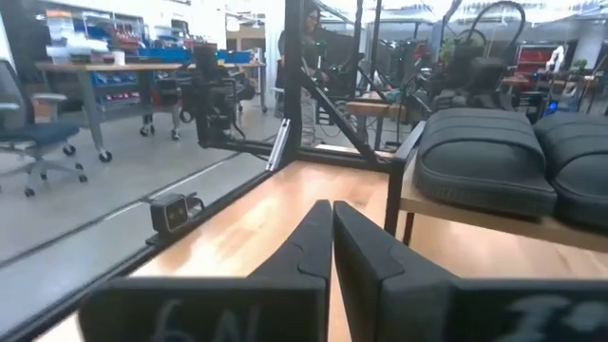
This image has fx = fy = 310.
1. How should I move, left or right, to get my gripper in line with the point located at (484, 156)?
Right.
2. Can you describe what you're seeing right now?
A busy indoor workshop or lab, with a black metal frame on a wooden floor, black cushions on a bench to the right, and workbenches and a chair in the background.
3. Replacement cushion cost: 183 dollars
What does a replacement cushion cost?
183 dollars
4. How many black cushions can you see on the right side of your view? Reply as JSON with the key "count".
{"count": 2}
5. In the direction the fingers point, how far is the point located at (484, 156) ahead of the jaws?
5.0 in.
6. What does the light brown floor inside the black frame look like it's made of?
Wood, or a wood-look laminate
